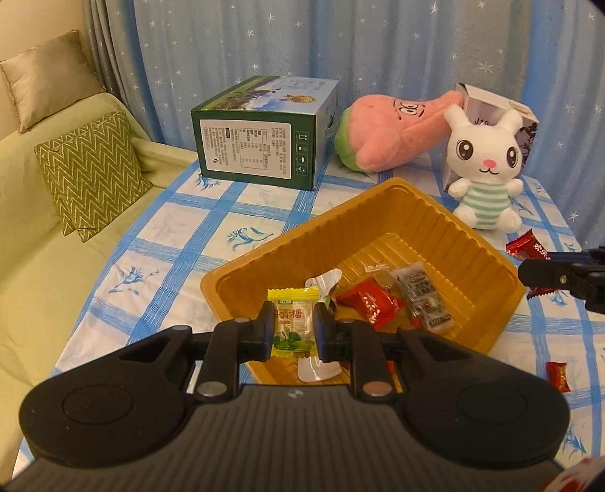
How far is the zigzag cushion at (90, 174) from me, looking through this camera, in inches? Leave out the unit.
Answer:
31.8
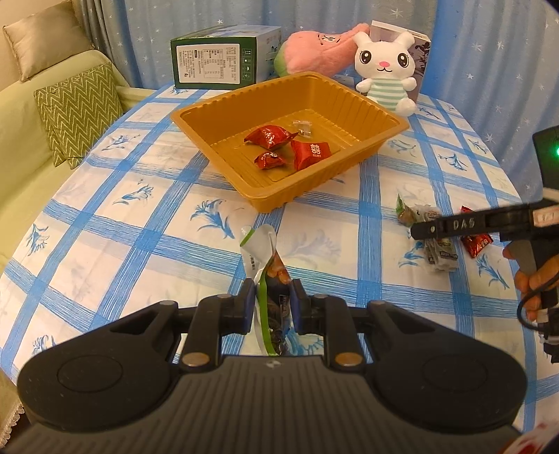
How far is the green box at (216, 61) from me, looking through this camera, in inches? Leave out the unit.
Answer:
18.3
